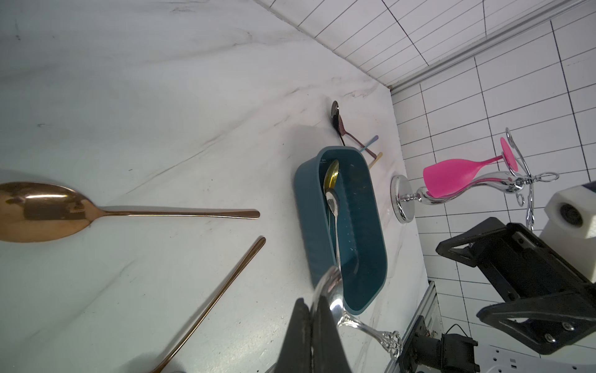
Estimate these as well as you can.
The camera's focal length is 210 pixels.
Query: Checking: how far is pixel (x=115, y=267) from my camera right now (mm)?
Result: Close to 179 millimeters.
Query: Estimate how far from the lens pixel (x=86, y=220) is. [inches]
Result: It's roughly 6.7 inches from the lens.
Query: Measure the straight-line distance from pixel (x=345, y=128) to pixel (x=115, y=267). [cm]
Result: It's about 46.2 centimeters.
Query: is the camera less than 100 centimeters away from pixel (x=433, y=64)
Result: Yes.
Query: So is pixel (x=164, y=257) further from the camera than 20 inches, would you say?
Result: No.
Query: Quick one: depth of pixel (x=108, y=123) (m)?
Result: Maybe 0.190 meters.
